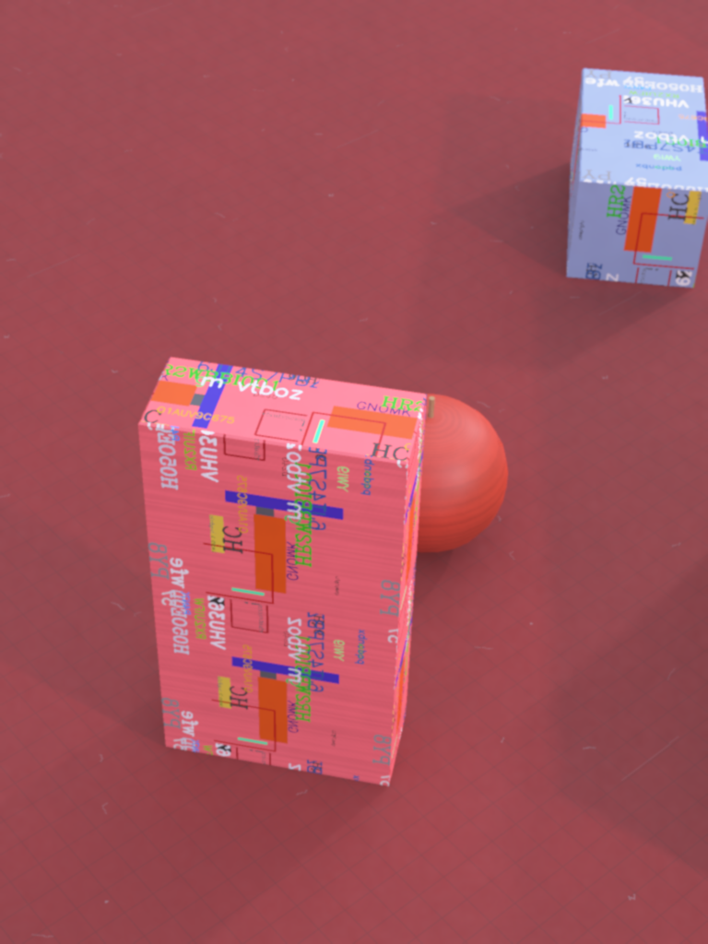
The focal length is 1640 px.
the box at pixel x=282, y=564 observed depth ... 57.1 centimetres
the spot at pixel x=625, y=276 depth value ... 89.7 centimetres
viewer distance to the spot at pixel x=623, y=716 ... 67.1 centimetres
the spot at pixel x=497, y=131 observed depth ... 101.9 centimetres
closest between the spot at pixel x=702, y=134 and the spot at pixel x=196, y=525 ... the spot at pixel x=196, y=525
